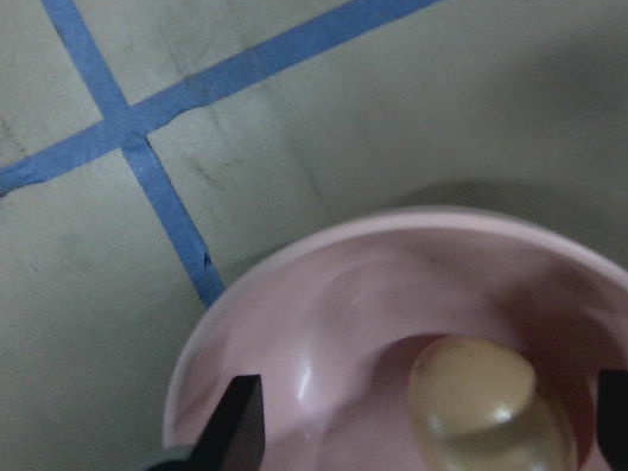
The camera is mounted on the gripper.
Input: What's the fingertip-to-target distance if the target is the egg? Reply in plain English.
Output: I'd put it at 19 millimetres.
